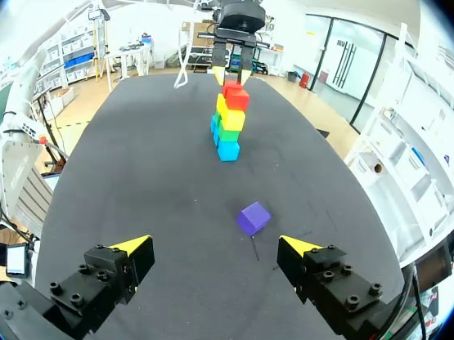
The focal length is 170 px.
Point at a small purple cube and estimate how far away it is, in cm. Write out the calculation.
Pixel: (253, 216)
Opposite edges: (242, 229), (264, 207)
Apparent size = sqrt((264 - 242)^2 + (229 - 207)^2) = 31 px
Actual size ≈ 4.0 cm
Distance = focal length * actual size / apparent size = 170 * 4.0 / 31 = 21.9 cm
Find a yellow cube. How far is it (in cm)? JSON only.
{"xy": [234, 118], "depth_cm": 26.7}
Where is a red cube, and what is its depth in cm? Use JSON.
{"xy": [237, 98], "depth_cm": 25.4}
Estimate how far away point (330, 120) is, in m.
2.541
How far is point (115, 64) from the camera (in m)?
2.806
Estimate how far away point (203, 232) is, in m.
0.219
